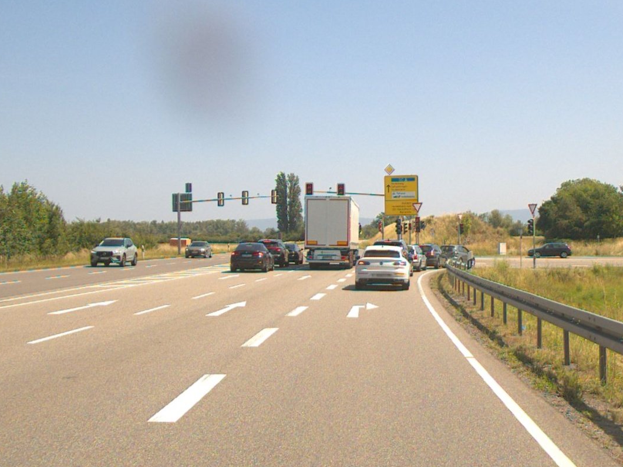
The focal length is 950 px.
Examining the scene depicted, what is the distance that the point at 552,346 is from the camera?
14011 millimetres

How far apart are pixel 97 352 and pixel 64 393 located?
11.8ft

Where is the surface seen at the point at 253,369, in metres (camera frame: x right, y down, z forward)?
(-0.70, 1.58, 11.57)

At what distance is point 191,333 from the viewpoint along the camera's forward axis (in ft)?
52.9

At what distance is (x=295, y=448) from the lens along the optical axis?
7119mm

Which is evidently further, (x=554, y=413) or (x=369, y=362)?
(x=369, y=362)

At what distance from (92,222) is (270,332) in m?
61.0

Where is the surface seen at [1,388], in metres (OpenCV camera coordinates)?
(-3.24, 1.56, 10.16)

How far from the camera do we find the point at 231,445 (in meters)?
7.28

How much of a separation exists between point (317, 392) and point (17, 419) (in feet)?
9.79

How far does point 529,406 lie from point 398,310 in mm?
13291

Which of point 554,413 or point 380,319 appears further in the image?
point 380,319

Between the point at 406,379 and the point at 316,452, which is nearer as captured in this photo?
the point at 316,452

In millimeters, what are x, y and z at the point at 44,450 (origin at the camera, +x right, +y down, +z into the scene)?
(-1979, 1537, 7175)

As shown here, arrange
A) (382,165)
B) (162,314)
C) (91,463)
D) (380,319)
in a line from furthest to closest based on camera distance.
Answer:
(382,165) → (162,314) → (380,319) → (91,463)

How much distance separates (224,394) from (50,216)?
54.3 meters

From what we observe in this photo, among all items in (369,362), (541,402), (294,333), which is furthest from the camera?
(294,333)

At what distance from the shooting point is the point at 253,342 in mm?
14652

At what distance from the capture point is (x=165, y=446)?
716 cm

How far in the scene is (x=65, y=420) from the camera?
8338mm

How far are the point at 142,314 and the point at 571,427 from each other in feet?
46.2

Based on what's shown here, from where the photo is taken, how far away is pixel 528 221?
68.1 meters

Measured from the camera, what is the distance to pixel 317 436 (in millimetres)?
7620
